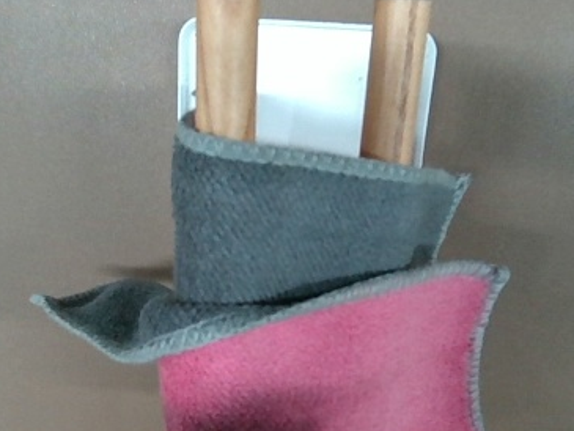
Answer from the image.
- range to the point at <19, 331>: 299 mm
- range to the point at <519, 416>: 301 mm
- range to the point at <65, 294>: 294 mm
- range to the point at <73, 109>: 274 mm
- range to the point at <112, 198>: 283 mm
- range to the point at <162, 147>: 277 mm
